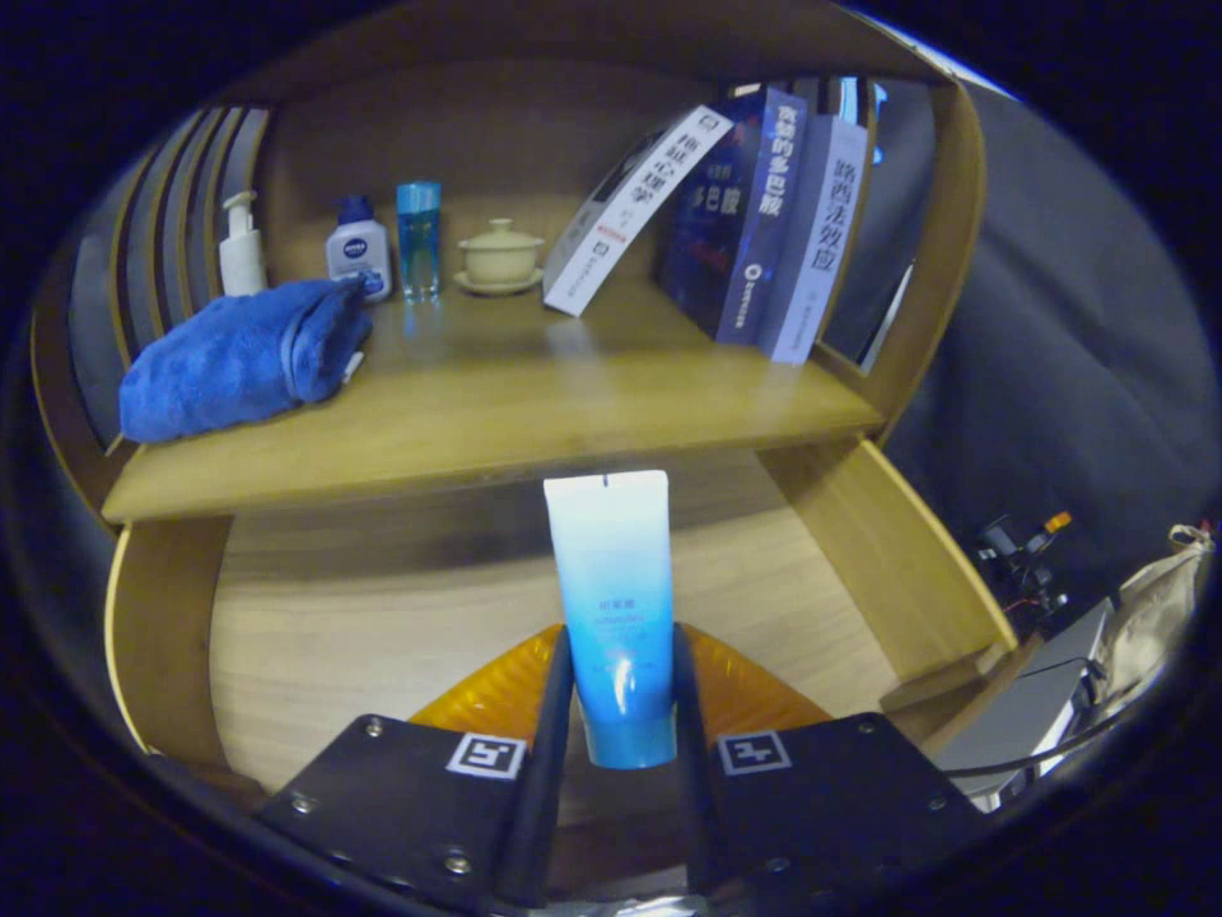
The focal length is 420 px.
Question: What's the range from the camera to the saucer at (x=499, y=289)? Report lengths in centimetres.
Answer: 32.5 centimetres

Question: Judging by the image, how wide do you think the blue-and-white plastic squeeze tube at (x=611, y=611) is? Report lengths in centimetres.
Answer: 3.3 centimetres

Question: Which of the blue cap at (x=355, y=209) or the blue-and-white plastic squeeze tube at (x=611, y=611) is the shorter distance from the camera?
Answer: the blue-and-white plastic squeeze tube

